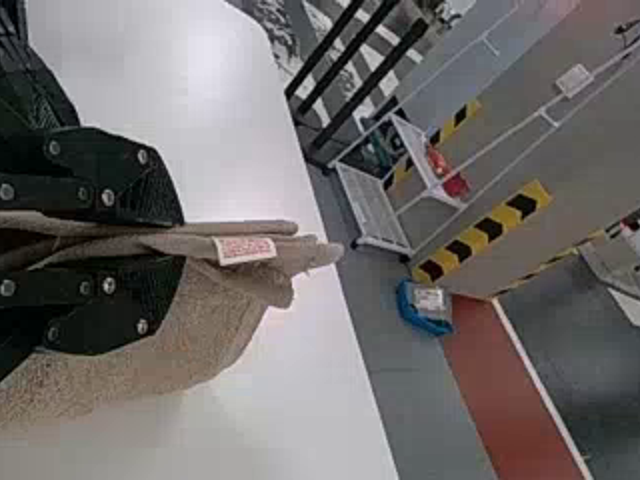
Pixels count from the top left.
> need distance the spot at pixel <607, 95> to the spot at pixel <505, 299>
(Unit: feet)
5.6 ft.
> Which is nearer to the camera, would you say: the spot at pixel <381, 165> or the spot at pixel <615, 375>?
The spot at pixel <381, 165>.
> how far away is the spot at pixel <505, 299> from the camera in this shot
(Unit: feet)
10.2 ft.
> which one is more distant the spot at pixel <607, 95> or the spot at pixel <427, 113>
The spot at pixel <427, 113>.
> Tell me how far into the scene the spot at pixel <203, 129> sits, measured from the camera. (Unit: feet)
1.8 ft.
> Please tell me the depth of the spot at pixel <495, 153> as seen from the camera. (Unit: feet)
7.0 ft.
